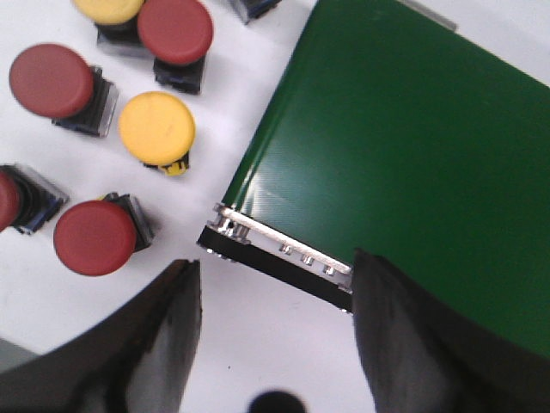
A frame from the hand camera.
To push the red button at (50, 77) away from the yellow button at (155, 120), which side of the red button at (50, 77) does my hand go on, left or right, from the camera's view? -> Right
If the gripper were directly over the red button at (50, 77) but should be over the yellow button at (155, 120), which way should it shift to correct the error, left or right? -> Right
